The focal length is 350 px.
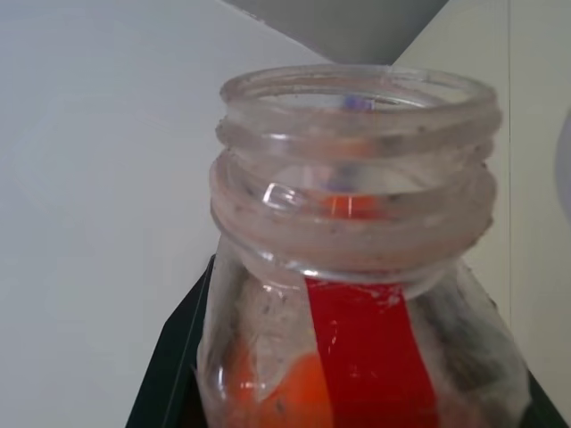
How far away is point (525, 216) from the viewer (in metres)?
0.269

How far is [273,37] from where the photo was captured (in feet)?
2.518

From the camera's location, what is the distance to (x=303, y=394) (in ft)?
0.208

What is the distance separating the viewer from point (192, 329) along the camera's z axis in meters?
0.068

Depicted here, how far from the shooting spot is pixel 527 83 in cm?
32.6

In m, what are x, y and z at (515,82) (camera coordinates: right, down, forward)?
(0.225, -0.132, 0.341)

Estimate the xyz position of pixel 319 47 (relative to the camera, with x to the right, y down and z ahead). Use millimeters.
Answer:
(77, -384, 795)

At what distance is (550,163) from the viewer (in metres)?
0.270

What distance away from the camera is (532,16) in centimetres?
36.3

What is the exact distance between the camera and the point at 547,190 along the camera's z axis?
0.866 ft

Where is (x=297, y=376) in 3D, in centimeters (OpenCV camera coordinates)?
(0.2, 3.0, 6.5)

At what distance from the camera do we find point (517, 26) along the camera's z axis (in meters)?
0.379
